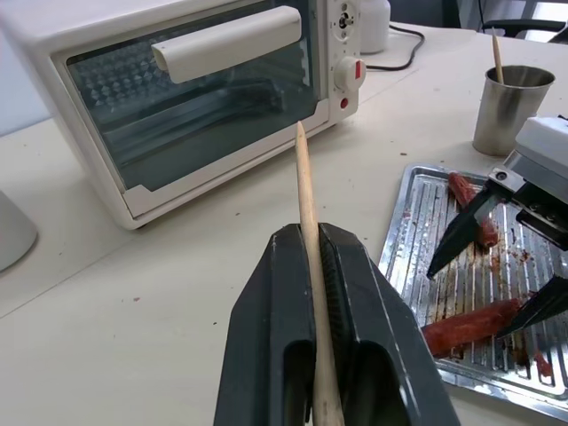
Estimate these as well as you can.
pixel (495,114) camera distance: 36.5 centimetres.
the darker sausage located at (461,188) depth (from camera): 33.5 centimetres.
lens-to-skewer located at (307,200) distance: 10.7 centimetres.
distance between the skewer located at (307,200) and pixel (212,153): 25.3 centimetres.
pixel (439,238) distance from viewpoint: 30.6 centimetres.
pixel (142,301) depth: 30.0 centimetres.
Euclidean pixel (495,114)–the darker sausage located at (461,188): 10.2 centimetres.
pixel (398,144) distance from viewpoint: 43.1 centimetres.
